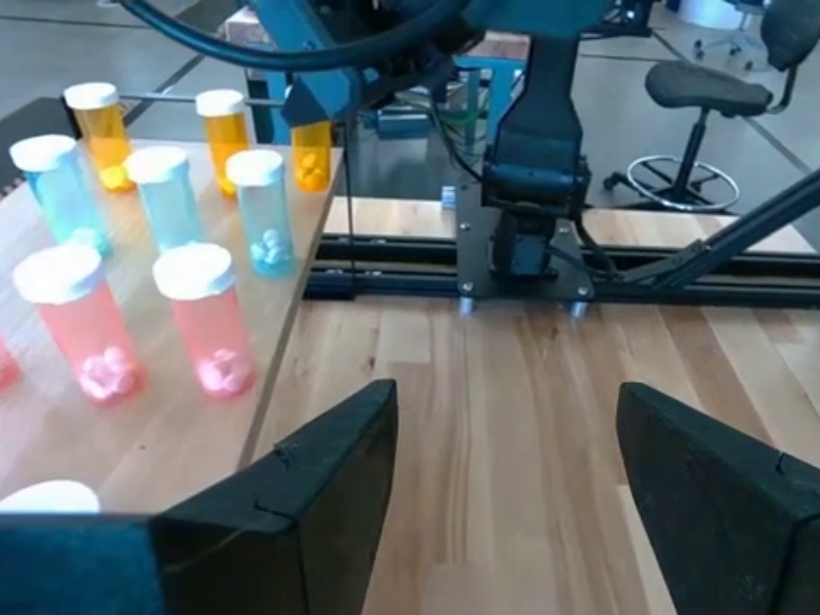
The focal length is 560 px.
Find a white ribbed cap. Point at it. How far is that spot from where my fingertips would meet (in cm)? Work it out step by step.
Where the fingertips would meet: pixel (519, 408), depth ~ 11.0 cm
White ribbed cap: pixel (86, 96), depth ~ 33.4 cm
Forward = object depth - fingertip depth = 33.4 - 11.0 = 22.4 cm
Right of the fingertips ~ -24.3 cm
Down from the fingertips ~ -15.0 cm
Straight-line distance = sqrt(forward**2 + right**2 + down**2) = sqrt(22.4**2 + (-24.3)**2 + (-15.0)**2) = 36.3 cm
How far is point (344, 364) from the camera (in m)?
0.459
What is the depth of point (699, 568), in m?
0.078
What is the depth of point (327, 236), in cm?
56.9
